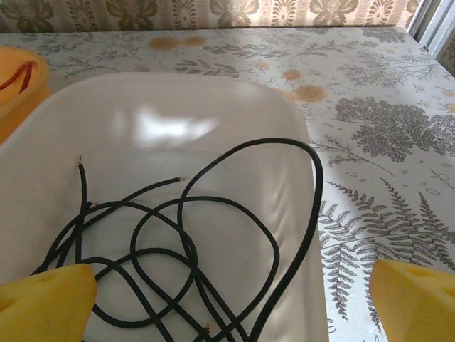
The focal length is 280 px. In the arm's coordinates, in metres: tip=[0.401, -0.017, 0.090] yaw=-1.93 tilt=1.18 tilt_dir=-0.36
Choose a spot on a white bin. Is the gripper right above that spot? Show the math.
White bin: at (178, 121)
Where the gripper would land: (232, 325)
Error right in the image ≈ -0.039 m
Error up in the image ≈ 0.138 m
Image right, in the arm's axes = (cos(yaw), sin(yaw)) = (cos(-1.93), sin(-1.93)) = (-0.352, -0.936)
Image up, in the arm's axes = (-sin(yaw), cos(yaw)) = (0.936, -0.352)
Move = error right × image right + error up × image up = -0.039 × (-0.352, -0.936) + 0.138 × (0.936, -0.352) = (0.143, -0.012) m
New position = tip + move = (0.401, -0.017) + (0.143, -0.012) = (0.544, -0.029) m
Distance to move = √(0.143² + (-0.012)²) = 0.144 m
Lined up (within 0.02 m)? 0.144 ≥ 0.02, so no
